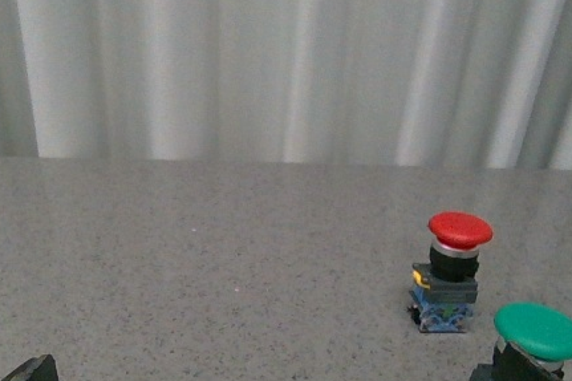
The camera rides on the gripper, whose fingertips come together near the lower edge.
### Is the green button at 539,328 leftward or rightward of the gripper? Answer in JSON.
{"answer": "right"}

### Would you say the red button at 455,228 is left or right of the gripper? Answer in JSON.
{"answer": "right"}

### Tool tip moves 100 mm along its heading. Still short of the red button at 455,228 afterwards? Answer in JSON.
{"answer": true}

